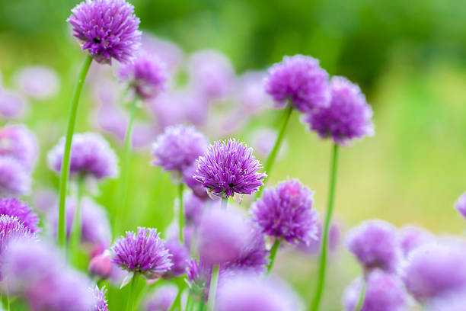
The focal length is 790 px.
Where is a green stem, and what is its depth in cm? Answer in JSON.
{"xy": [68, 149], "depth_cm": 36.3}
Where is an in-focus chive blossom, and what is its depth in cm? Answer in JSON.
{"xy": [286, 215], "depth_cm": 36.4}
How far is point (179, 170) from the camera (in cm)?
43.1
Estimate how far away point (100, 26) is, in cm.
36.9
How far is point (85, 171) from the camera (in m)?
0.477
